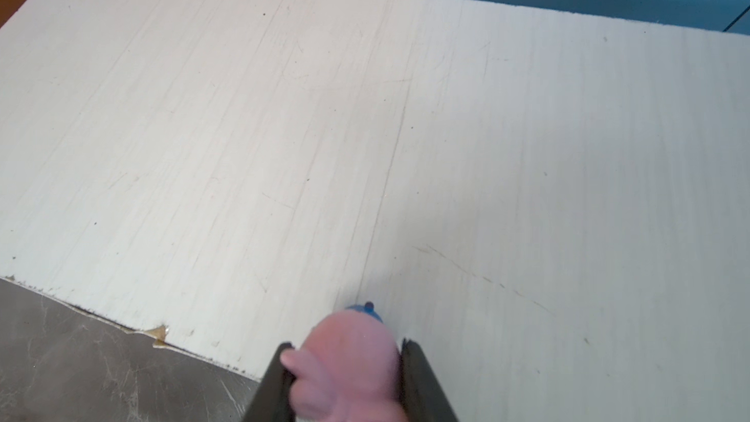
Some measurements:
Report fingertip-to-pink-hatted figurine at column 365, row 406 range.
0.8 inches.
Report fingertip-to-top board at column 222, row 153 range.
4.3 inches.
